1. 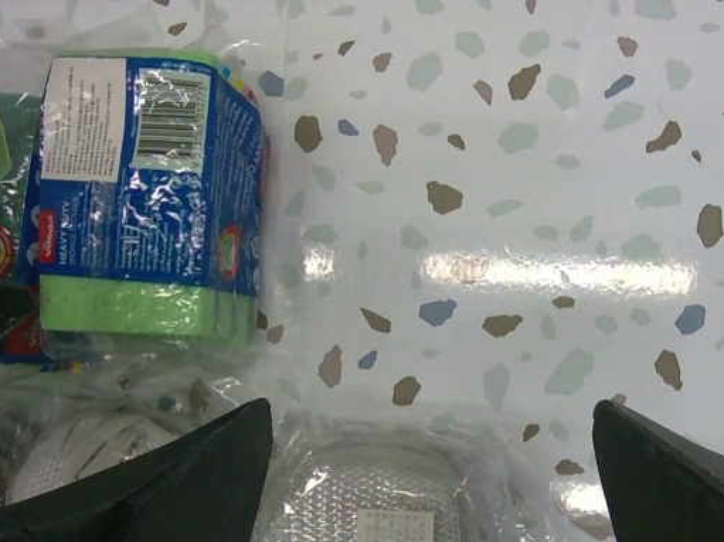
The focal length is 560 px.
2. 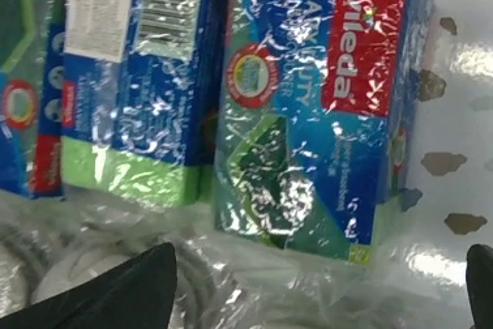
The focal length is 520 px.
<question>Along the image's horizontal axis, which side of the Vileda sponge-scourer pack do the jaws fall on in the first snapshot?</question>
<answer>Right</answer>
